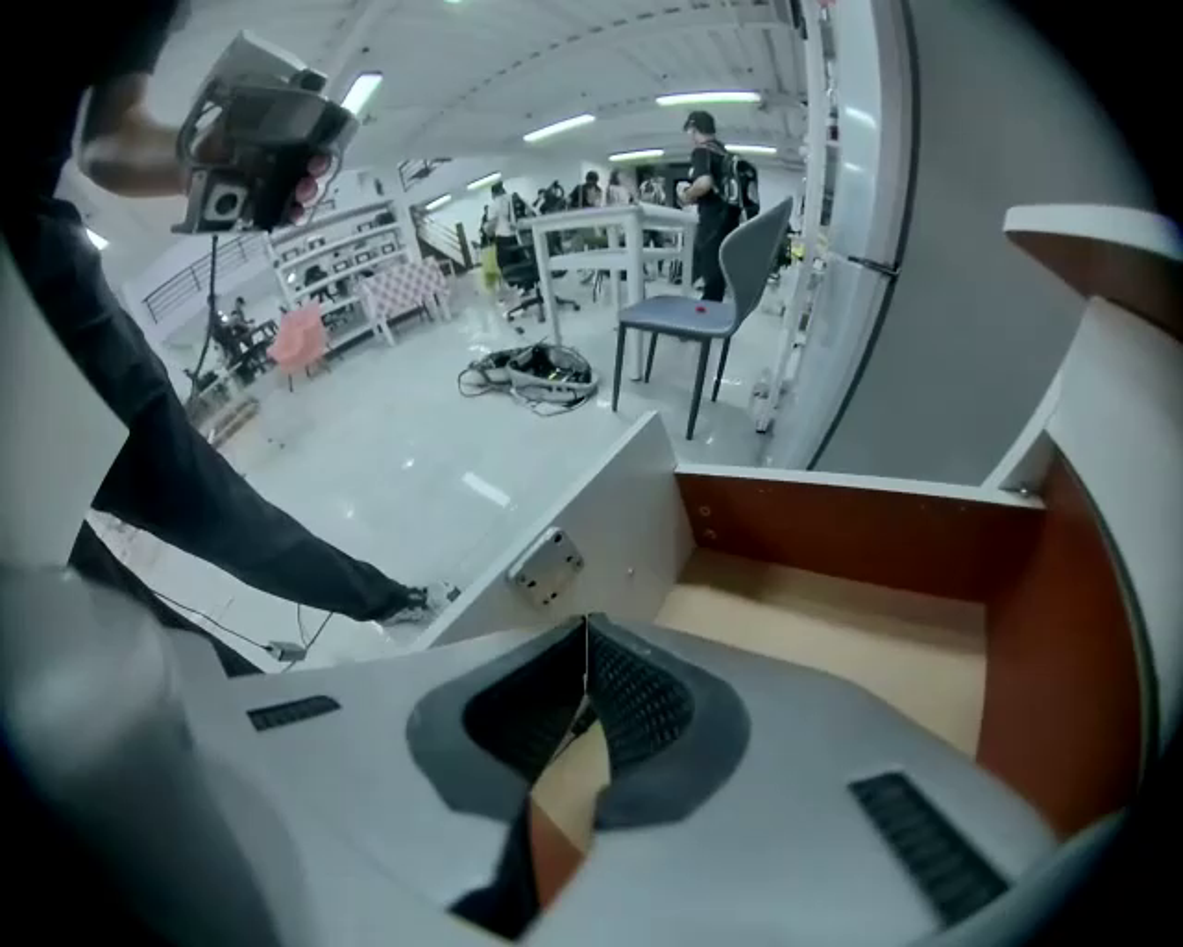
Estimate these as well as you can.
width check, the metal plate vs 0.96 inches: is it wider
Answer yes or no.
yes
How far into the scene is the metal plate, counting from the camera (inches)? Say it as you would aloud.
six inches
